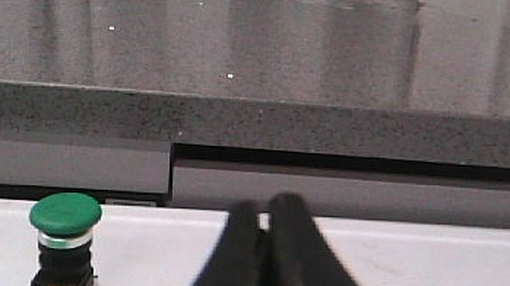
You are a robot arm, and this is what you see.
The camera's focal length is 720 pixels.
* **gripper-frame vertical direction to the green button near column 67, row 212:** Down
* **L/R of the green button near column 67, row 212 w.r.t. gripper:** Left
